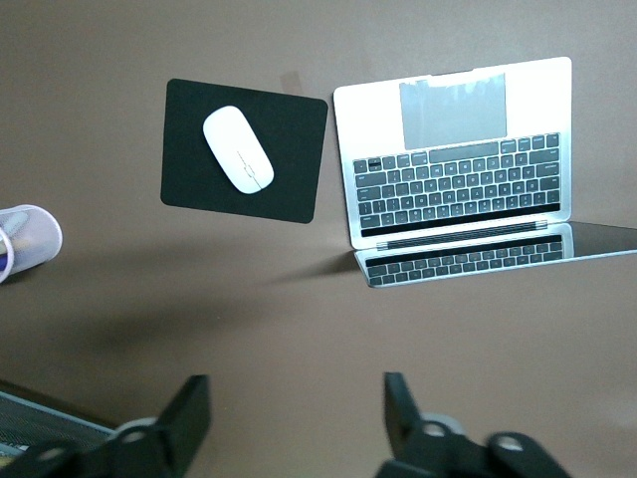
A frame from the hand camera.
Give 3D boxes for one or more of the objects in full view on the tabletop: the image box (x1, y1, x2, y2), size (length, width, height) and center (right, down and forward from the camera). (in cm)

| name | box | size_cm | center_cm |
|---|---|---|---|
| silver laptop | [333, 58, 571, 286] | [30.2, 23.6, 12.5] | [18.3, -8.4, 44.9] |

